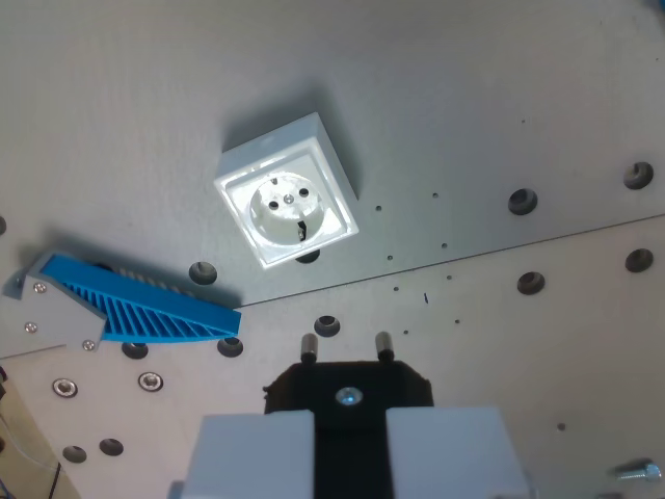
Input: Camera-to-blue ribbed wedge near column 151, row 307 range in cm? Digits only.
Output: 37.8
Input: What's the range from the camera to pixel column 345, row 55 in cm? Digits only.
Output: 33.7
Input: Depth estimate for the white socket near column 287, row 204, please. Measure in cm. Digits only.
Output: 34.3
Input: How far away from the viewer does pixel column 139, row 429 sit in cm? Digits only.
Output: 46.7
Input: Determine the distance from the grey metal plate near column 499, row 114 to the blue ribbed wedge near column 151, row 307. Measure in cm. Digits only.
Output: 23.2
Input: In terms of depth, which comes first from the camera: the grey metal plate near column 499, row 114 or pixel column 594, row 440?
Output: grey metal plate near column 499, row 114
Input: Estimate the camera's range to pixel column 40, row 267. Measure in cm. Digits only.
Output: 37.1
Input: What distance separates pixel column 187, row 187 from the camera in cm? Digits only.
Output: 37.4
